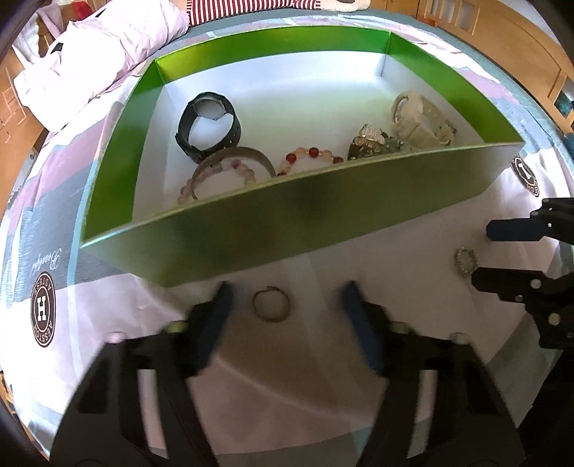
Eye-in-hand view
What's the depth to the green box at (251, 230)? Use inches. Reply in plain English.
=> The green box at (251, 230) appears at a camera distance of 3.3 in.
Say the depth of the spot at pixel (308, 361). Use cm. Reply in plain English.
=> In this image, the depth of the spot at pixel (308, 361) is roughly 10.2 cm.
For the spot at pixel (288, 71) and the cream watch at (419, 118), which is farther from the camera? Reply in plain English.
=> From the camera's viewpoint, the farther of the spot at pixel (288, 71) and the cream watch at (419, 118) is the spot at pixel (288, 71).
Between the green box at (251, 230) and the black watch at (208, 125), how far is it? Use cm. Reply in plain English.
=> The vector from the black watch at (208, 125) to the green box at (251, 230) has a length of 15.1 cm.
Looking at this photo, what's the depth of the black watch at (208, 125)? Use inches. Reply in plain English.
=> The range from the camera to the black watch at (208, 125) is 7.2 in.
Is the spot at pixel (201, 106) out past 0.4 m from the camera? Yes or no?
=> no
